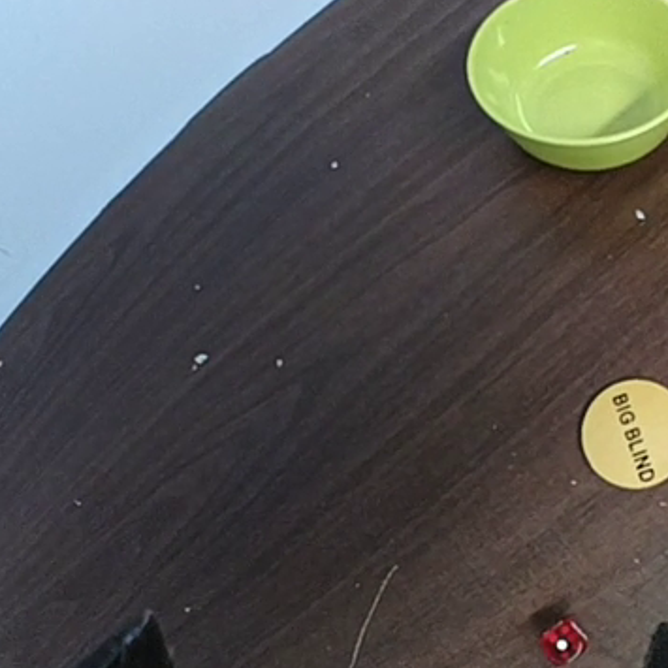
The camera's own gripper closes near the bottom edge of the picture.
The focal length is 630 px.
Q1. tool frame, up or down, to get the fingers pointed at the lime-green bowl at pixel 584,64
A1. up

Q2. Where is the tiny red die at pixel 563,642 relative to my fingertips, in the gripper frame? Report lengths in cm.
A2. 6.5 right, then 12.1 down, then 9.7 forward

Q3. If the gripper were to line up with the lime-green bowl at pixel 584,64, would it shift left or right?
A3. right

